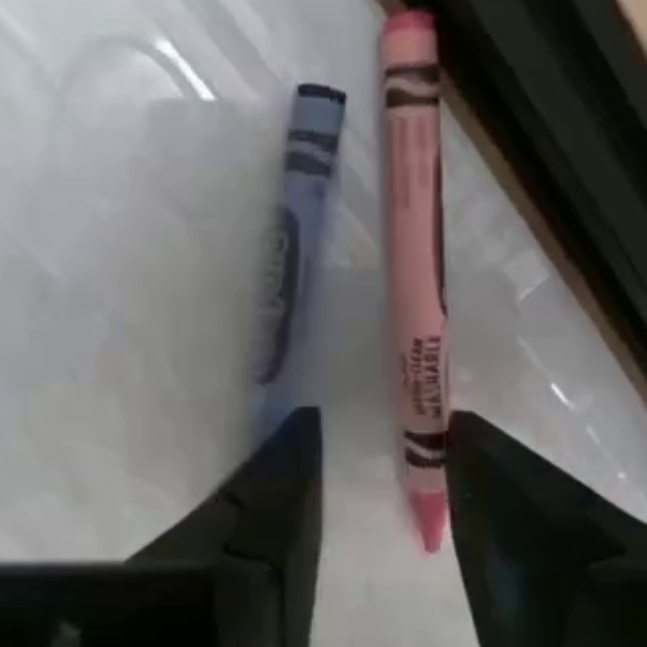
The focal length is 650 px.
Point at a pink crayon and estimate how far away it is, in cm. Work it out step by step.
Location: (413, 348)
Edges: (407, 10), (422, 548)
Size in the image = sqrt((422 - 407)**2 + (548 - 10)**2) = 538 px
True size ~ 8.6 cm
Distance from the camera = focal length * true size / size in the image = 650 * 8.6 / 538 = 10.4 cm
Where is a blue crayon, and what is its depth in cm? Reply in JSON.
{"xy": [282, 268], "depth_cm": 9.7}
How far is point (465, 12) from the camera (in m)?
0.092
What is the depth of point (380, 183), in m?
0.099
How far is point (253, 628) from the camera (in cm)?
4.2
